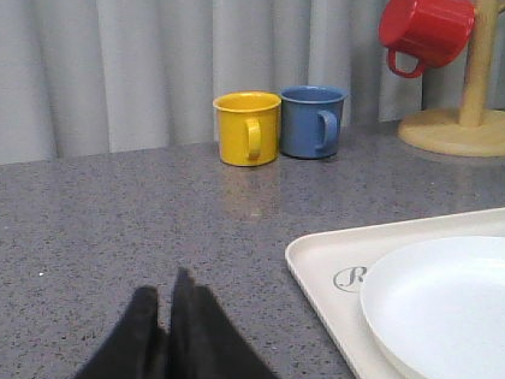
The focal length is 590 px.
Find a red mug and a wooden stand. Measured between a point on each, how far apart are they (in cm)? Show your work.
Red mug: pixel (426, 29), depth ≈ 61.4 cm
Wooden stand: pixel (477, 52), depth ≈ 65.9 cm
Gap in the image plane ≈ 7.7 cm
Depth gap = 65.9 - 61.4 = 4.5 cm
Total distance = sqrt(gap in the image plane^2 + depth gap^2) = sqrt(7.7^2 + 4.5^2) = 8.9 cm
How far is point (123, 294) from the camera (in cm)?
44.7
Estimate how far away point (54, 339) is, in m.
0.401
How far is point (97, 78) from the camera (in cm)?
72.3
